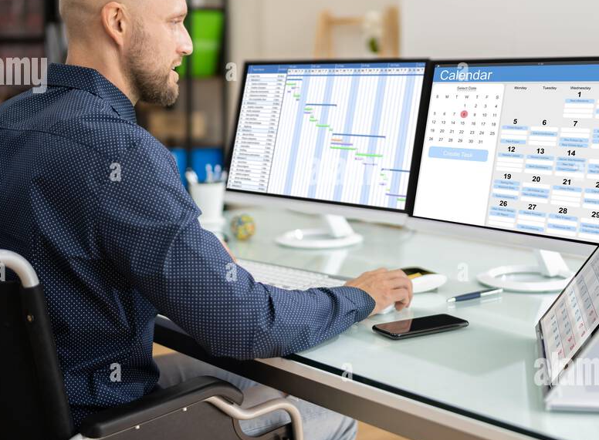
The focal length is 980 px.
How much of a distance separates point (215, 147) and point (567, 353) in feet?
19.0

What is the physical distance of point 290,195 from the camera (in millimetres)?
2461

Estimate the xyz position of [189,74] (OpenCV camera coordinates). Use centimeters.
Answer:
(-75, -100, 674)

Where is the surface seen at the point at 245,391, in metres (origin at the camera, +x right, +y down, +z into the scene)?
(-0.11, 0.33, 1.91)

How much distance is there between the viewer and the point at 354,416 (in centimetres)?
151

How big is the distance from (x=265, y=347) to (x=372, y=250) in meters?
0.93

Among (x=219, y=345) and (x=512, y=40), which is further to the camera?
(x=512, y=40)

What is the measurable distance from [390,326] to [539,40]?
8.57 ft

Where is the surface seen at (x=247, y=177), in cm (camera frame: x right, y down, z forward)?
(-14, -11, 258)

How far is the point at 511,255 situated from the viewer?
2330 mm

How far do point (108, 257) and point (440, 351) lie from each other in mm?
553

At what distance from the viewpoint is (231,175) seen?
2624 mm

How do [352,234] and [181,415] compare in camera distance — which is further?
[352,234]

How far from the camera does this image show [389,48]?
211 inches

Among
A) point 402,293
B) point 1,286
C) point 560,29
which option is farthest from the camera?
point 560,29

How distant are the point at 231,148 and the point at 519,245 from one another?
95 cm

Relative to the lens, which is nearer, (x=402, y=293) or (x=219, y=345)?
(x=219, y=345)

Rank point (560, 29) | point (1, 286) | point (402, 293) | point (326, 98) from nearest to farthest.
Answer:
point (1, 286) → point (402, 293) → point (326, 98) → point (560, 29)

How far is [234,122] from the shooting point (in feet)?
8.60

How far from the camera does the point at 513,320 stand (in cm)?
177

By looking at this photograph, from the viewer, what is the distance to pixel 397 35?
5.41 metres

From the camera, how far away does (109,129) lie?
5.08 feet

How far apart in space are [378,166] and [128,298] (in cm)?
86
